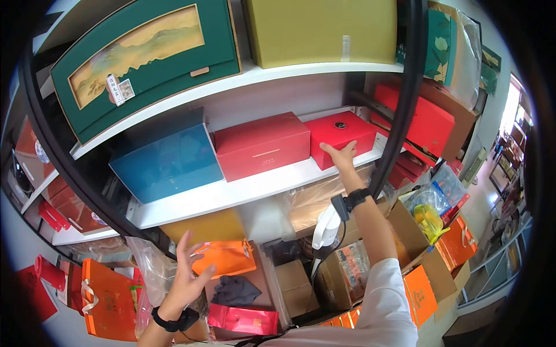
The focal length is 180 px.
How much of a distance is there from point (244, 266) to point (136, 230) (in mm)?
405

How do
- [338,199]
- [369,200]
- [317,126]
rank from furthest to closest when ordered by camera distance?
[317,126]
[338,199]
[369,200]

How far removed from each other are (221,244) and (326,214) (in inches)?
13.41

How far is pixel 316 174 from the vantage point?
1.835ft

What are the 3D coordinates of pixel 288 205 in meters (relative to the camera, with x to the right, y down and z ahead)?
(0.077, 0.116, 0.603)

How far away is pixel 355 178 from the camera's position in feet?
1.306

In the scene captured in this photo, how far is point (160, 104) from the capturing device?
0.269 meters

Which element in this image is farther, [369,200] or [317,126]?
[317,126]

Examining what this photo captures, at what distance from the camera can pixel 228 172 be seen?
0.543 m

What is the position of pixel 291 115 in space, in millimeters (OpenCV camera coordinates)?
(87, -199, 597)

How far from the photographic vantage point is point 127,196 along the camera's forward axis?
56.9 cm

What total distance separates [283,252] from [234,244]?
897 millimetres

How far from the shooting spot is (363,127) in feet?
1.799

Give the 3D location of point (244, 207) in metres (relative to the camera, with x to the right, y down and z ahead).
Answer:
(-0.099, 0.161, 0.791)

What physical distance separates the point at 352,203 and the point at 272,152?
27.7 cm

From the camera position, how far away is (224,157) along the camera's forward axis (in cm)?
51.4

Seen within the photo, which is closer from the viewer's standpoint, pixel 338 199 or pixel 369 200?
pixel 369 200

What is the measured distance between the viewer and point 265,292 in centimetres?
46.5

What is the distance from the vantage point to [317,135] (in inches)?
20.89

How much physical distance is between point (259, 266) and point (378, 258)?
1.279 feet

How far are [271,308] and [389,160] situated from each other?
66.6 centimetres

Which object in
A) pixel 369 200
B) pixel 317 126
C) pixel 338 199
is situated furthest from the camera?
pixel 317 126
